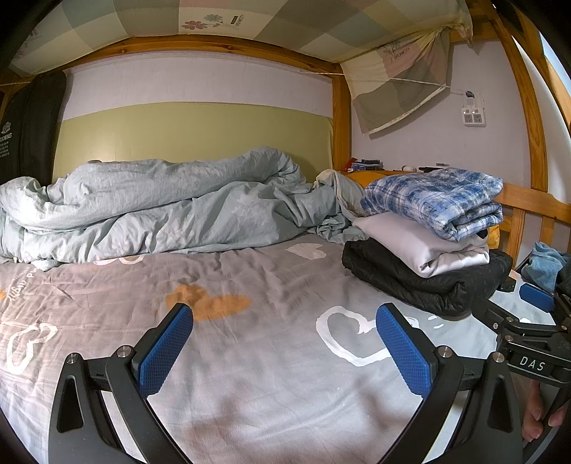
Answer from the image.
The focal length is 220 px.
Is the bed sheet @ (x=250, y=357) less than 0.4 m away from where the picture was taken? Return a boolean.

true

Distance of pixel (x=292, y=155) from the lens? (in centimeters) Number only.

104.5

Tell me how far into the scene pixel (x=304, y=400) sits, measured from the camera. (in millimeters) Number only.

155

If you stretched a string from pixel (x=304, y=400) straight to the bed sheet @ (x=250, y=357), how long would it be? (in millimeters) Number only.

79

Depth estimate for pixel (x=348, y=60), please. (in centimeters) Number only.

86.4

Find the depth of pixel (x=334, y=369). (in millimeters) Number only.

187

